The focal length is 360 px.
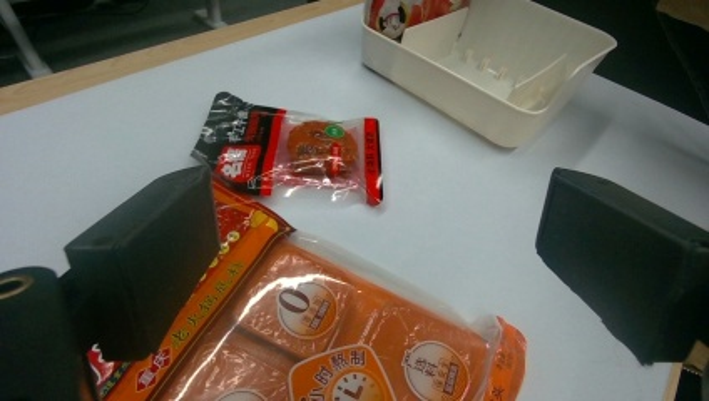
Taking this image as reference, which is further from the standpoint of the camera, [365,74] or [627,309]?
[365,74]

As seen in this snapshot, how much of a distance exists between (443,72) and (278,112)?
0.541 ft

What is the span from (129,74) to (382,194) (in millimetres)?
307

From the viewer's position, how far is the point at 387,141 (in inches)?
13.89

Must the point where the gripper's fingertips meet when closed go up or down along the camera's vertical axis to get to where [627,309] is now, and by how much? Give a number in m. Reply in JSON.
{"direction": "down", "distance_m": 0.026}

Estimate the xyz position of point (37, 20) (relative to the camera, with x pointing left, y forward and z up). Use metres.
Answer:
(1.396, 1.592, 0.794)

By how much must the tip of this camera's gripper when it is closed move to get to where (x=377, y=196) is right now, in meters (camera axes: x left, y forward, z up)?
(-0.013, 0.181, -0.001)

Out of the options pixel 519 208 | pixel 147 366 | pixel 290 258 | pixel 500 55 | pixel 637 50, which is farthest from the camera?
pixel 637 50

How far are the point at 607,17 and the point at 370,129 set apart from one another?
1.352ft

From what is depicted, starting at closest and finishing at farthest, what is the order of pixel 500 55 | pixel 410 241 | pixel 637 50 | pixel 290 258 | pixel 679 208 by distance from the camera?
pixel 290 258
pixel 410 241
pixel 679 208
pixel 500 55
pixel 637 50

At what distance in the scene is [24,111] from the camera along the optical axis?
0.32 metres

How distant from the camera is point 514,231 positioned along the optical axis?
0.30m

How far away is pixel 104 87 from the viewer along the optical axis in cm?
34.9

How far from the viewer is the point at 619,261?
7.1 centimetres

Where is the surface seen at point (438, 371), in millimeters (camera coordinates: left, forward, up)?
(-46, 197, -93)

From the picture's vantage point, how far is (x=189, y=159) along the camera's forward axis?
0.30 metres

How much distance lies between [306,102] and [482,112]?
0.18m

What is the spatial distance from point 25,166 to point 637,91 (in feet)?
2.29

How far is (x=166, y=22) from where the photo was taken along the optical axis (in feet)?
5.69

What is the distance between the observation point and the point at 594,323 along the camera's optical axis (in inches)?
9.96

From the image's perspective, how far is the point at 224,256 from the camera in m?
0.24

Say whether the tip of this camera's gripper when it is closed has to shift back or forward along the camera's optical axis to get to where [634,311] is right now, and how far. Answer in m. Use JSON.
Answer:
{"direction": "back", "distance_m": 0.039}

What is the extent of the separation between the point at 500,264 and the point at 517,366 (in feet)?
0.25

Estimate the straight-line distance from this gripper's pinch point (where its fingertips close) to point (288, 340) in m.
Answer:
0.13

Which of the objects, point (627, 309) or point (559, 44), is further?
point (559, 44)

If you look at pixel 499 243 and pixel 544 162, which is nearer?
pixel 499 243

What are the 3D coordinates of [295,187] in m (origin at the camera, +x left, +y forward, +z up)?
(0.048, 0.292, 0.010)
